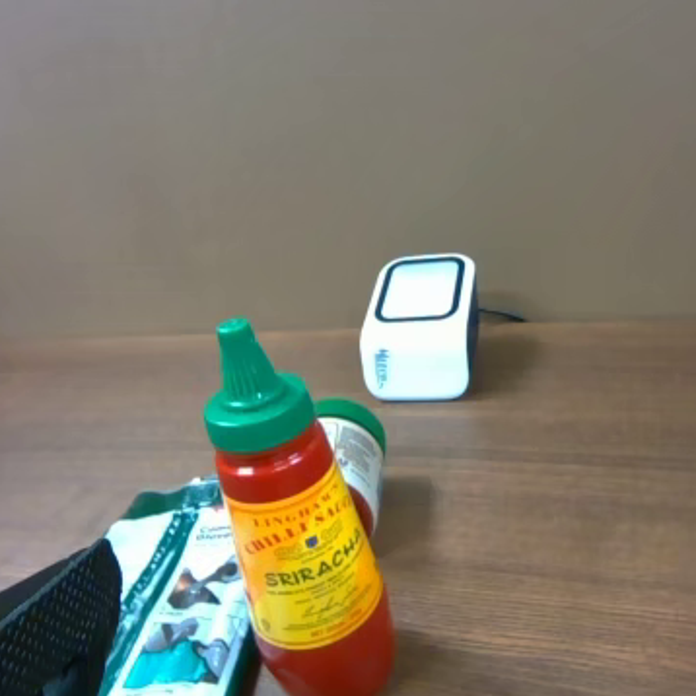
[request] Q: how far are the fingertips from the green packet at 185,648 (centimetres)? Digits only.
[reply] 26.3
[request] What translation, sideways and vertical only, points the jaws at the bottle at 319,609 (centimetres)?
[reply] left 4.0, down 12.0
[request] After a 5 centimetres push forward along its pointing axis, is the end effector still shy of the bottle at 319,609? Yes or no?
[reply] Yes.
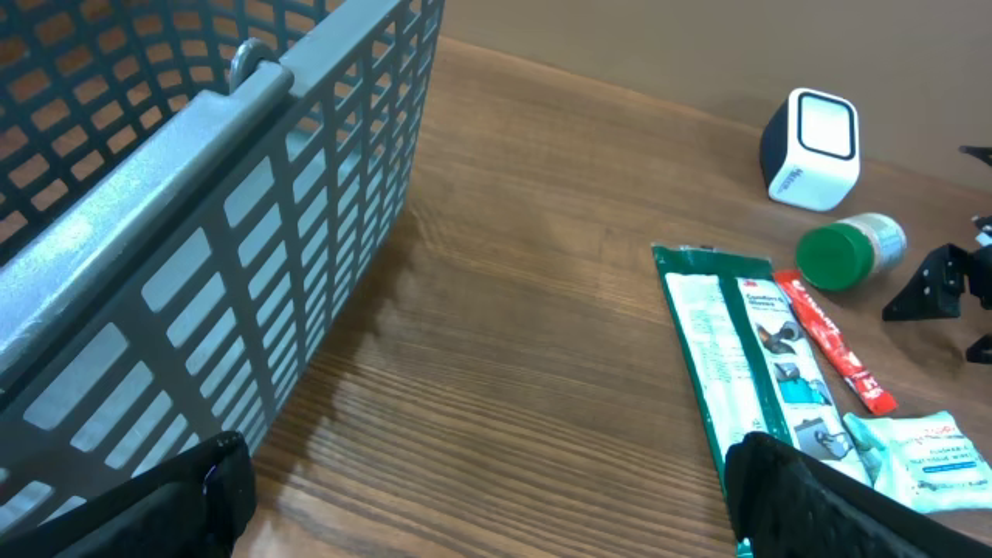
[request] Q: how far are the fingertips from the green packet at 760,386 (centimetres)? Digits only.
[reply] 40.6
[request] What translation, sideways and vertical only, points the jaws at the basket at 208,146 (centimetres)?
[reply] left 7.5, up 4.6
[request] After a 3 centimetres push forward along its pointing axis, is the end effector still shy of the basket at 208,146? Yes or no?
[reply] Yes.
